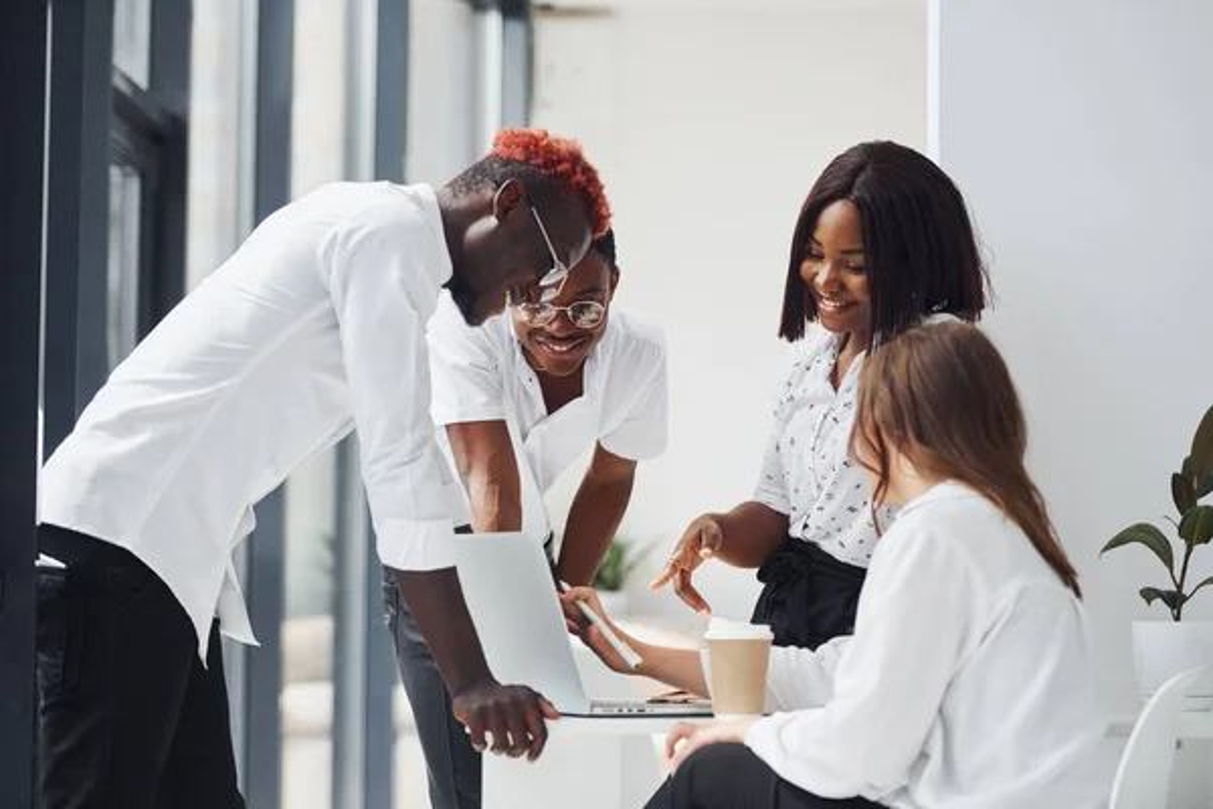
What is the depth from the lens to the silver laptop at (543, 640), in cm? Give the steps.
Opposite edges: (455, 539), (700, 711)
Real size parallel to the image plane ≈ 36.9 cm
Apparent size = sqrt((700 - 455)^2 + (711 - 539)^2) = 299 px
Focal length ≈ 3160 px
Depth = focal length * real size / apparent size = 3160 * 36.9 / 299 = 390.0 cm
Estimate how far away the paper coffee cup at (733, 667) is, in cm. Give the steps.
Opposite edges: (737, 621), (737, 717)
Real size parallel to the image plane ≈ 11.5 cm
Apparent size = 717 - 621 = 96 px
Depth = focal length * real size / apparent size = 3160 * 11.5 / 96 = 378.5 cm
